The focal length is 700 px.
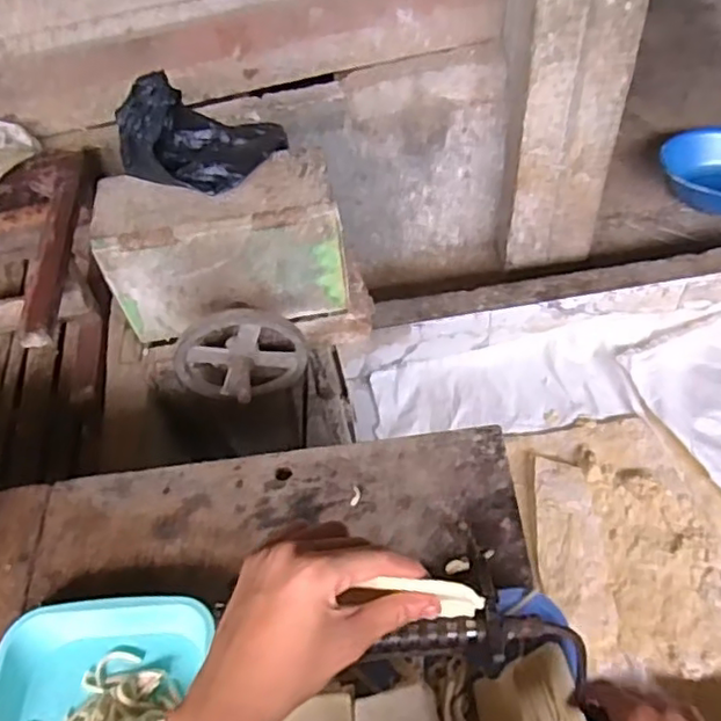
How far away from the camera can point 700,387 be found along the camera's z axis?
171.7 centimetres

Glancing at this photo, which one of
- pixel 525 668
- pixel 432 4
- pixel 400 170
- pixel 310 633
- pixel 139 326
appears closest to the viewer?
pixel 310 633

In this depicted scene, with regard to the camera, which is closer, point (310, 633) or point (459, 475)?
point (310, 633)

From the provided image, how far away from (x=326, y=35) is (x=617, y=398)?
3.669 feet

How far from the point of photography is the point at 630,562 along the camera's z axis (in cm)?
146.9

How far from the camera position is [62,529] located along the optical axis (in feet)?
2.601

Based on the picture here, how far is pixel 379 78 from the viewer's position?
5.606 ft

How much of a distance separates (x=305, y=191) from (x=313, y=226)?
0.162 feet

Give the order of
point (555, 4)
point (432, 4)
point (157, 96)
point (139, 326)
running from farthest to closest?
point (432, 4) > point (555, 4) > point (139, 326) > point (157, 96)

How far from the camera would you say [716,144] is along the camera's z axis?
215.0 centimetres

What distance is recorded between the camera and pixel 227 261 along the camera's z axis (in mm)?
1047

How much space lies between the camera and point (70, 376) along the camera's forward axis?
1.370 meters

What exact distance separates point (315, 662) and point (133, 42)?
1.568 meters

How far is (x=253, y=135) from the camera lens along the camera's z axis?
106.9 centimetres

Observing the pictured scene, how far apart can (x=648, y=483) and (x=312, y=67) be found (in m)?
1.237

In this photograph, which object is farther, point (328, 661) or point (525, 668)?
point (525, 668)

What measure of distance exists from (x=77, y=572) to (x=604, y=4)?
4.674ft

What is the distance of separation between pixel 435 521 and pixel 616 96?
125.8cm

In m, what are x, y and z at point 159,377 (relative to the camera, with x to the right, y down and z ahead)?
(-0.333, 0.028, 1.168)

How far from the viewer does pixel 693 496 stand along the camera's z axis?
1.551 meters

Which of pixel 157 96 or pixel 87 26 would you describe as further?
pixel 87 26

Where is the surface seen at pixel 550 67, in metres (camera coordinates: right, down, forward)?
(0.415, -0.641, 1.543)

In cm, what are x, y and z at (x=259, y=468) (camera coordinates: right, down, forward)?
(-11.6, 12.4, 80.7)
